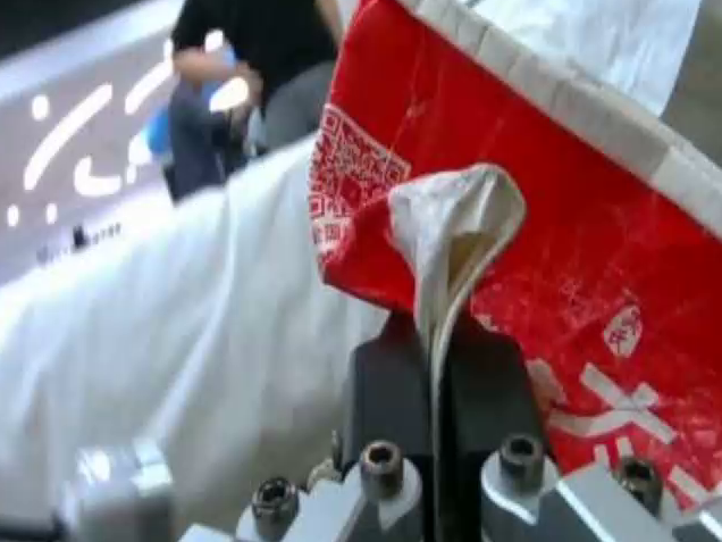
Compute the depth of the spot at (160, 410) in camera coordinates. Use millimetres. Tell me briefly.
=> The camera is separated from the spot at (160, 410) by 510mm.
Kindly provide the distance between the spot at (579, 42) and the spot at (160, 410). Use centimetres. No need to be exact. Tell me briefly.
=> The spot at (160, 410) lies at a distance from the spot at (579, 42) of about 51cm.
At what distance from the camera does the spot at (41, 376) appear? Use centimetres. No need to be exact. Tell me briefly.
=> From the viewpoint of this photo, the spot at (41, 376) is 51cm away.
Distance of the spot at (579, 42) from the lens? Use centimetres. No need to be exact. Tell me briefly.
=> The distance from the camera to the spot at (579, 42) is 60cm.
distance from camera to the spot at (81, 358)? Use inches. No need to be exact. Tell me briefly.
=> The camera is separated from the spot at (81, 358) by 20in.
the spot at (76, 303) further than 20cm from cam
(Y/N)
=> Y.
